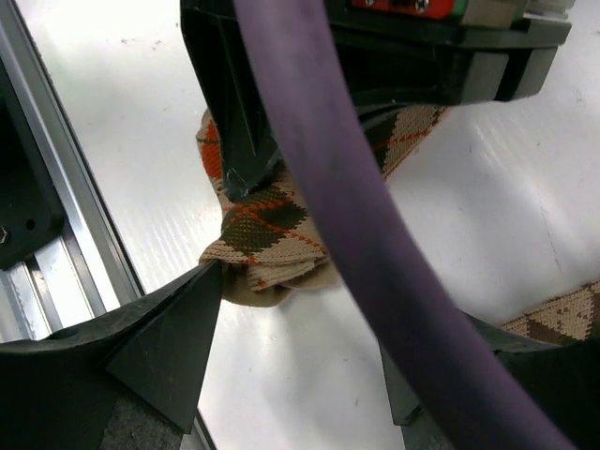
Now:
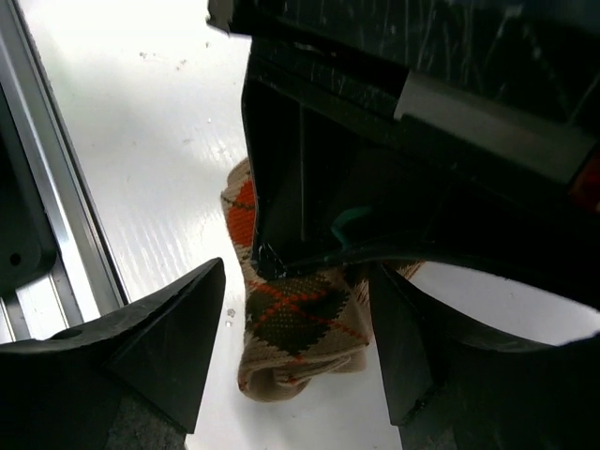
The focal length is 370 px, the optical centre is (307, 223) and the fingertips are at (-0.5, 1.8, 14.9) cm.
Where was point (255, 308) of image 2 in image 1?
[225, 223]
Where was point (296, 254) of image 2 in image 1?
[252, 170]
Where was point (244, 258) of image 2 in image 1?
[219, 189]
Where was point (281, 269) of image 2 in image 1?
[244, 187]
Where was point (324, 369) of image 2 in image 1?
[288, 274]
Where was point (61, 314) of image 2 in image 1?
[73, 274]
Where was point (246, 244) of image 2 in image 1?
[218, 175]
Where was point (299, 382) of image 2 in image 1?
[269, 286]
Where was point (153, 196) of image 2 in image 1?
[141, 160]
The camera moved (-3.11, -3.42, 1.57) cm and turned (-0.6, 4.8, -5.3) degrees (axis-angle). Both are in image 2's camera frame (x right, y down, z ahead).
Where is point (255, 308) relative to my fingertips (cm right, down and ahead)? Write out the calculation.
Same point in image 1: (225, 223)
Lens distortion: small
Without the rotation = (225, 223) rotated by (0.6, -4.8, 5.3) degrees = (192, 210)
Shift in y = 210 - 308 = -98 px
Pixels from centre = 210 - 223 = -13 px
Depth = (focal length · move down - pixels from centre · move ahead) / shift = (370 · (-3.42) - (-13) · 1.57) / (-98) = (-1265.4 - (-20.41)) / (-98) = -1244.99 / (-98) = 12.7 cm
Right of the camera = (x - centre x) · depth / focal length = (255 - 307) · 12.7 / 370 = -1.8 cm
Down from the camera = (y - centre y) · depth / focal length = (308 - 223) · 12.7 / 370 = 2.9 cm
From the fingertips = (right, down, depth) - fingertips = (-1.8, 2.9, 12.7) - (-0.5, 1.8, 14.9) = (-1.3, 1.1, -2.2) cm
If I closed now, would that point be between the fingertips? yes
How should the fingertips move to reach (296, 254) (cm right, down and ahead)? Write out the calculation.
Same point in image 1: (252, 170)
Lens distortion: small
Without the rotation = (252, 170) rotated by (0.6, -4.8, 5.3) degrees = (225, 159)
Shift in y = 159 - 254 = -95 px
Pixels from centre = 159 - 223 = -64 px
Depth = (focal length · move down - pixels from centre · move ahead) / shift = (370 · (-3.42) - (-64) · 1.57) / (-95) = (-1265.4 - (-100.48)) / (-95) = -1164.92 / (-95) = 12.3 cm
Right of the camera = (x - centre x) · depth / focal length = (296 - 307) · 12.3 / 370 = -0.4 cm
Down from the camera = (y - centre y) · depth / focal length = (254 - 223) · 12.3 / 370 = 1.0 cm
From the fingertips = (right, down, depth) - fingertips = (-0.4, 1.0, 12.3) - (-0.5, 1.8, 14.9) = (0.1, -0.8, -2.6) cm
If I closed now, would that point be between the fingertips? no
